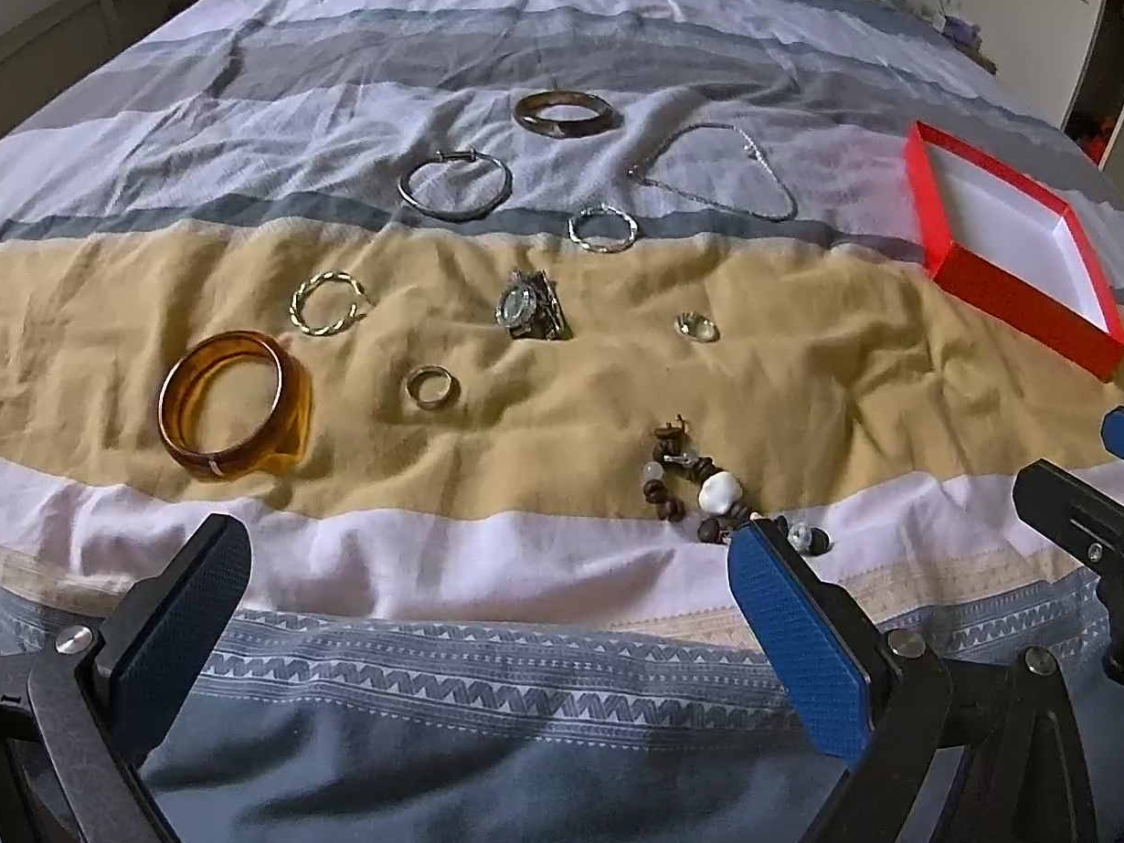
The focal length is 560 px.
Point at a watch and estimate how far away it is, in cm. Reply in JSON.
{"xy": [533, 307], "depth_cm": 27.8}
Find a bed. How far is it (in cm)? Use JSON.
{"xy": [569, 10], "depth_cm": 60.3}
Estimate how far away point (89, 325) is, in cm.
27.7
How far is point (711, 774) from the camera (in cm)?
13.0
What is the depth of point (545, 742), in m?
0.136
